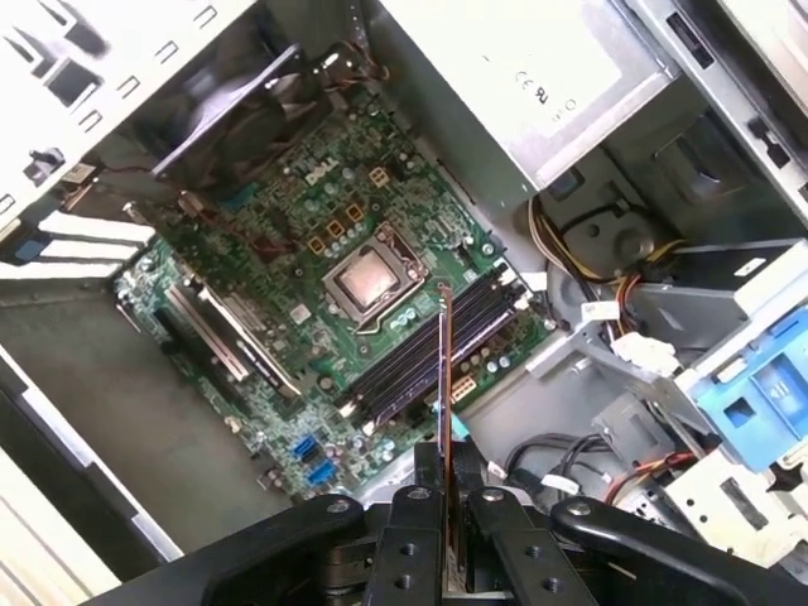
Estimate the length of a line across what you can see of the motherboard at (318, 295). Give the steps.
Actual size ≈ 24.1 cm
Edges: (201, 389), (451, 190)
Apparent size = √((451 − 201)² + (389 − 190)²) = 320 px
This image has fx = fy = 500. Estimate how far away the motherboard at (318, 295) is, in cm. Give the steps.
Depth = focal length × actual size / apparent size = 500 × 24.1 / 320 = 37.7 cm
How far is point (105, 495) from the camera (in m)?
0.230
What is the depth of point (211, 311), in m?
0.369
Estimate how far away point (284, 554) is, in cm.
9.5
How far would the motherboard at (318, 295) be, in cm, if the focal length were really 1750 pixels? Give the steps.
Depth = focal length × actual size / apparent size = 1750 × 24.1 / 320 = 131.8 cm
